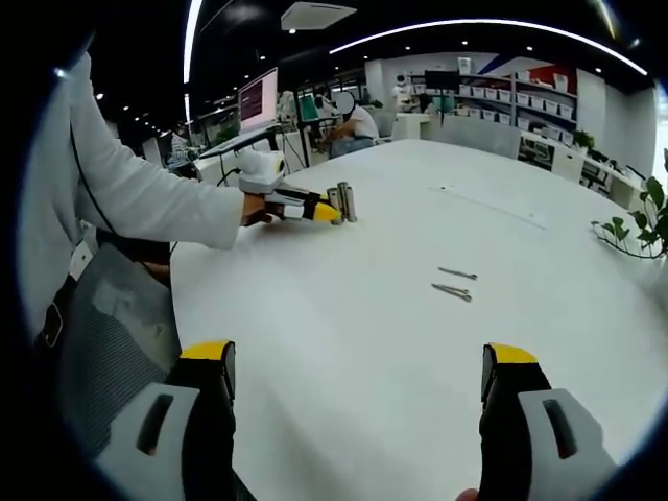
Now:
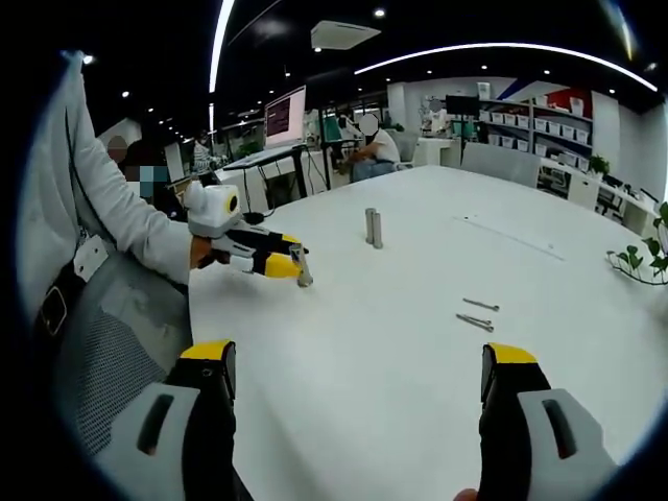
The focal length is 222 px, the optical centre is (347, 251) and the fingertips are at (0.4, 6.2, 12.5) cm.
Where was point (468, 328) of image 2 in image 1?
[445, 297]
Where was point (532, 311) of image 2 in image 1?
[513, 280]
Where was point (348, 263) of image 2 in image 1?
[323, 239]
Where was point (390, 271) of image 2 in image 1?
[365, 245]
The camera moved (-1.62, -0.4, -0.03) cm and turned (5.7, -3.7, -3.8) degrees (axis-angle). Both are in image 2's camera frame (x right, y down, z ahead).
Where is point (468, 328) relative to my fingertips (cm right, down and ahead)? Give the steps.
Same point in image 1: (445, 297)
Lens distortion: too large to triangulate
Depth: about 21.8 cm
Right of the camera: about 14.1 cm
Down from the camera: about 8.9 cm
Offset = (right, down, depth) - fingertips = (14.1, 8.9, 21.8) - (0.4, 6.2, 12.5) = (13.7, 2.7, 9.3) cm
Between the fingers? no
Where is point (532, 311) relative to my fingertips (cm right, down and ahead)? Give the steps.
Same point in image 1: (513, 280)
Lens distortion: too large to triangulate
Depth: about 21.0 cm
Right of the camera: about 24.8 cm
Down from the camera: about 8.0 cm
Offset = (right, down, depth) - fingertips = (24.8, 8.0, 21.0) - (0.4, 6.2, 12.5) = (24.4, 1.8, 8.5) cm
Between the fingers? no
